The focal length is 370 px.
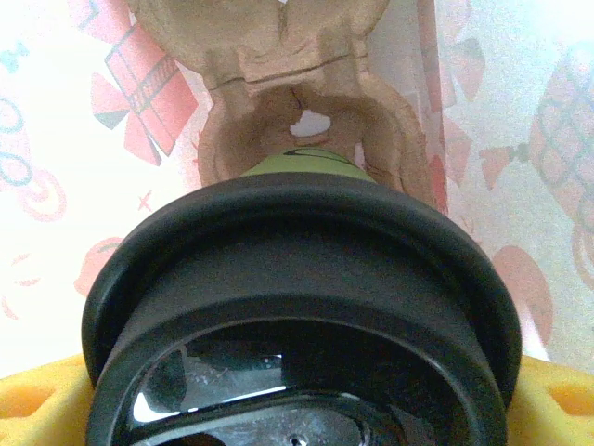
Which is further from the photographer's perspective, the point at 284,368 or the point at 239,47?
the point at 239,47

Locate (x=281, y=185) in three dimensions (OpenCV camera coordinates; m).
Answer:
(-0.003, -0.007, 0.063)

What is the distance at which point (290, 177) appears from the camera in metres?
0.07

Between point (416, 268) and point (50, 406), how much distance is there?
6.8 centimetres

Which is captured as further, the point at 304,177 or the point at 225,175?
the point at 225,175

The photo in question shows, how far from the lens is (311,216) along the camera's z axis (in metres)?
0.07

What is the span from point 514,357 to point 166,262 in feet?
0.23

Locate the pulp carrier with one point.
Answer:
(278, 56)

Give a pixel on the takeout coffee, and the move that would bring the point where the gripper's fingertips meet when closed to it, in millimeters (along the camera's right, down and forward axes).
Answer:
[297, 296], offset (-1, -25, -41)

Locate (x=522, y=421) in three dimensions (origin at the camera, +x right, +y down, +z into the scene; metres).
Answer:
(0.036, 0.031, 0.058)

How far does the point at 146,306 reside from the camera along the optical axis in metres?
0.06

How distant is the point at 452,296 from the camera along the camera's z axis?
2.68 inches

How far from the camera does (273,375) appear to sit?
0.07 m

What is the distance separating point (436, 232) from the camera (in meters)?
0.06

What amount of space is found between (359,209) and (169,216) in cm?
3.3

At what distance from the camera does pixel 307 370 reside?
67 mm

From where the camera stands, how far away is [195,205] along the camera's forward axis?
0.06 metres

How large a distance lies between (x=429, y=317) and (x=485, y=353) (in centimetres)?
2.9
